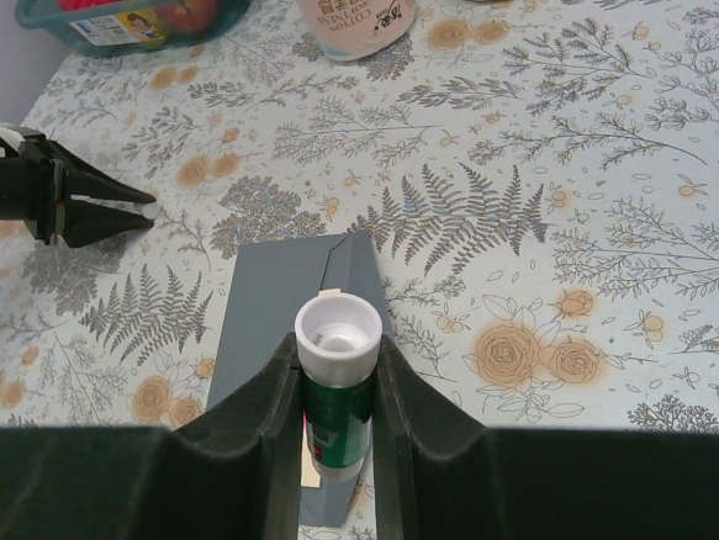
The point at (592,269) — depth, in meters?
0.325

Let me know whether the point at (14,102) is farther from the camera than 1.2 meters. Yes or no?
no

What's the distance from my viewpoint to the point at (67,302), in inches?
19.2

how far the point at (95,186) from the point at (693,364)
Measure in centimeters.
48.3

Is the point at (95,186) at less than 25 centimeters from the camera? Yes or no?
no

